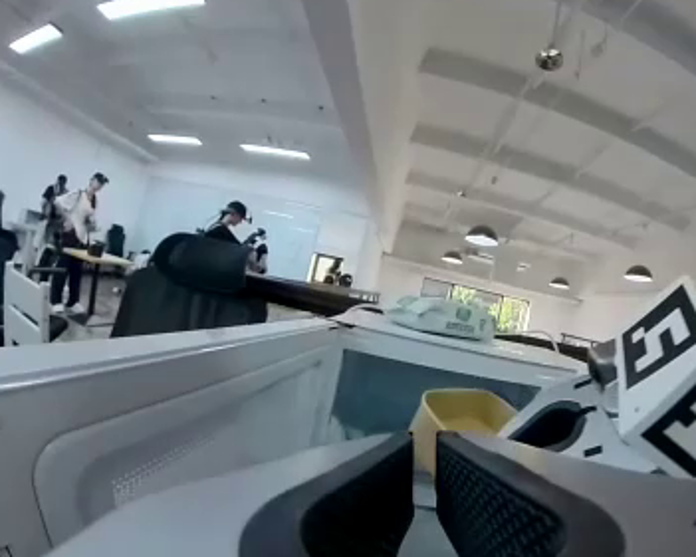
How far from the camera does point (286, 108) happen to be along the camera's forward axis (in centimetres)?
491.3

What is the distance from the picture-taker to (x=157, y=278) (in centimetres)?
93.7

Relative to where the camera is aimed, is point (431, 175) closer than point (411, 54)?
No

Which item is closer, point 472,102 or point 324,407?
point 324,407

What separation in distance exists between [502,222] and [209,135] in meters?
6.317

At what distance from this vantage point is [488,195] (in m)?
5.324

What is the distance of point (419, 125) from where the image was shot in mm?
4441

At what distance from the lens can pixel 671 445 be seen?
2.81 inches

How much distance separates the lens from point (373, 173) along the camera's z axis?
291.9 cm

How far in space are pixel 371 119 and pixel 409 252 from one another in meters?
4.363

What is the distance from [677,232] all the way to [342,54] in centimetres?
653.2

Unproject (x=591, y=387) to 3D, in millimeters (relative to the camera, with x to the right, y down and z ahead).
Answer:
(169, 80, 160)

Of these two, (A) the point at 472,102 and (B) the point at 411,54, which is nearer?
(B) the point at 411,54

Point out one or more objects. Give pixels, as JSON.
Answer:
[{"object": "container", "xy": [464, 411]}]

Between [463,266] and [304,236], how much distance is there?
3254mm

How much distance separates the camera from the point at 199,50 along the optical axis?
3.699 metres

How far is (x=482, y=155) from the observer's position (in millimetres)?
4258

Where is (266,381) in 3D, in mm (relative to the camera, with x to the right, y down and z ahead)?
(-66, 80, 233)
